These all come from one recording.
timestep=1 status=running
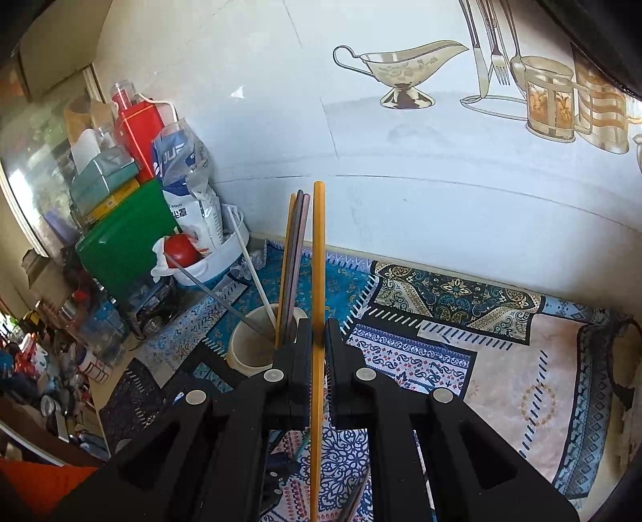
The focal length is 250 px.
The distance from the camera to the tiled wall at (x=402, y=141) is 0.223 meters.
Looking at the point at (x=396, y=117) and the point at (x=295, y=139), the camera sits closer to the point at (x=396, y=117).
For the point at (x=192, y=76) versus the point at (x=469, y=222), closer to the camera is the point at (x=469, y=222).
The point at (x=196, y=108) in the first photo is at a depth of 0.346 meters.
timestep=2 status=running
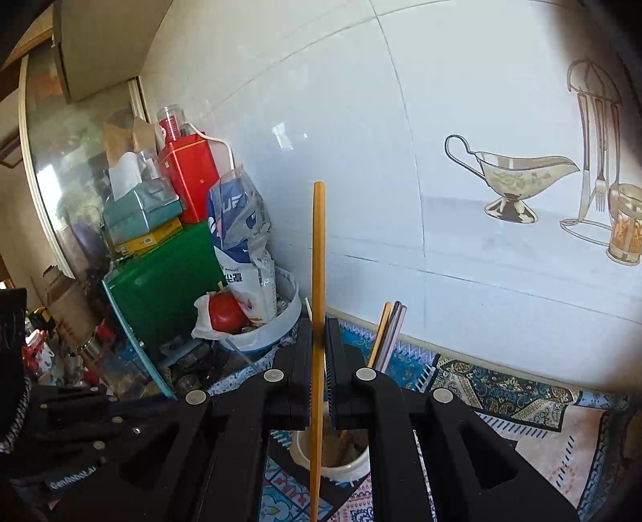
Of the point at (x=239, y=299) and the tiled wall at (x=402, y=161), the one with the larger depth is the point at (x=239, y=299).
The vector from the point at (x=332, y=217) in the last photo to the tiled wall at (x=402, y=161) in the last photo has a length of 0.136 meters.
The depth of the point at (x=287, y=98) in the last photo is 0.271 meters.
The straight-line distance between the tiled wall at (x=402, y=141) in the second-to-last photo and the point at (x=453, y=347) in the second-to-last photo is 0.249 meters.
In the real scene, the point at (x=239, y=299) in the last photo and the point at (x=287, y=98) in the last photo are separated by 0.311 meters, point to point.
